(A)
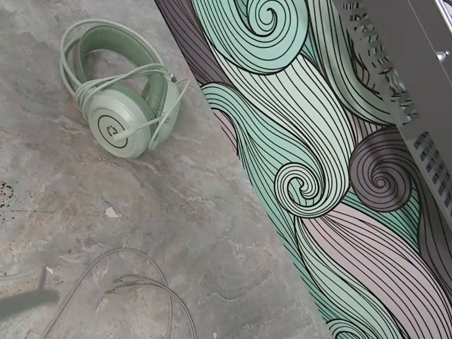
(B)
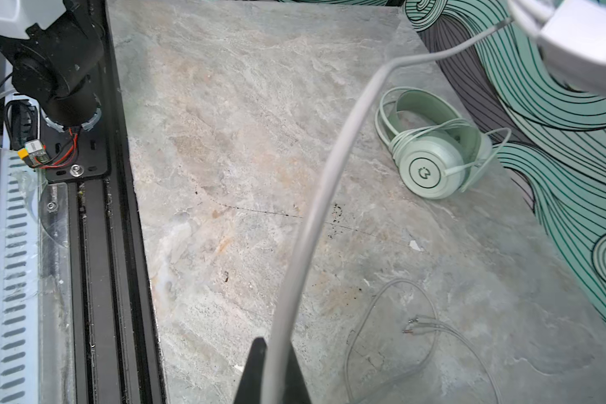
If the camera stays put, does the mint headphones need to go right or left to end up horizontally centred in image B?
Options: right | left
left
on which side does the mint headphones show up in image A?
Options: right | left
left
